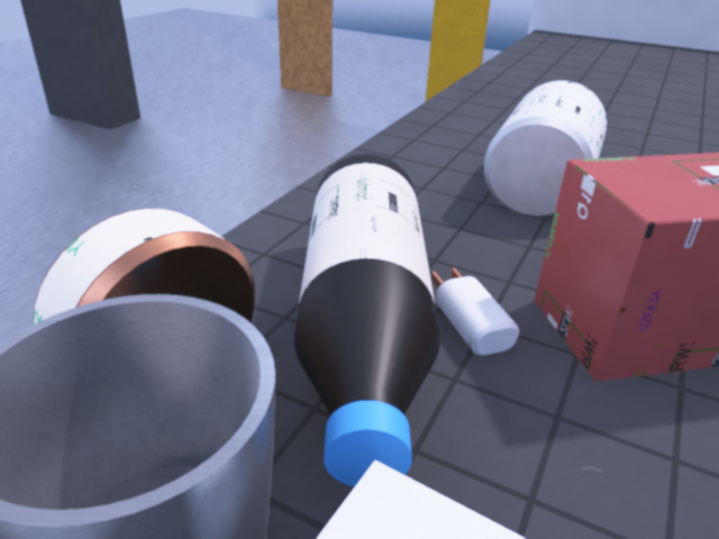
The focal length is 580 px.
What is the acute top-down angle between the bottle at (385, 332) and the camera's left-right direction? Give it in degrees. 90
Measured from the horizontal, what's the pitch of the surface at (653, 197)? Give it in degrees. 0
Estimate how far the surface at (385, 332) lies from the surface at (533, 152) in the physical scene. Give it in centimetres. 22.9
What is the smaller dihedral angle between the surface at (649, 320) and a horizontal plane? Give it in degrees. 90
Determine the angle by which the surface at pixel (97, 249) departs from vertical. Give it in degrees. 69
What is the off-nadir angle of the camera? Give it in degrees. 57
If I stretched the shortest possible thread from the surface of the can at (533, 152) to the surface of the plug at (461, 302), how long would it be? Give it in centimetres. 10.7
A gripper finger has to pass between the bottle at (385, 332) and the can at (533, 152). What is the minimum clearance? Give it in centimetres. 7.9
